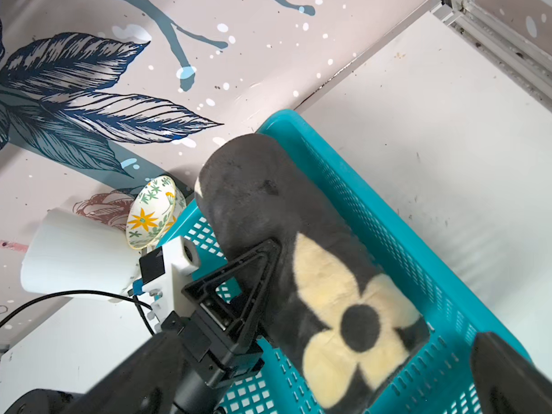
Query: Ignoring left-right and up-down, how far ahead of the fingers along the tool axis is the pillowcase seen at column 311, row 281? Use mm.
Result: Approx. 118 millimeters.
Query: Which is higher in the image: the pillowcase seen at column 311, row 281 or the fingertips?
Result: The pillowcase seen at column 311, row 281 is higher in the image.
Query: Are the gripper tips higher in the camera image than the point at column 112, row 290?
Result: No.
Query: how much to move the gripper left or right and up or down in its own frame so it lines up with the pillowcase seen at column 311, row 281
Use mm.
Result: Move 9 millimeters to the left and 91 millimeters down.
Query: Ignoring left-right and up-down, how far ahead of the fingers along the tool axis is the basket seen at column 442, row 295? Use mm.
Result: Approx. 108 millimeters.
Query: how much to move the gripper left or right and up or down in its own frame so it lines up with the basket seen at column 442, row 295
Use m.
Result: The sideways and vertical offset from the gripper's axis to the basket seen at column 442, row 295 is 0.092 meters to the right and 0.093 meters down.
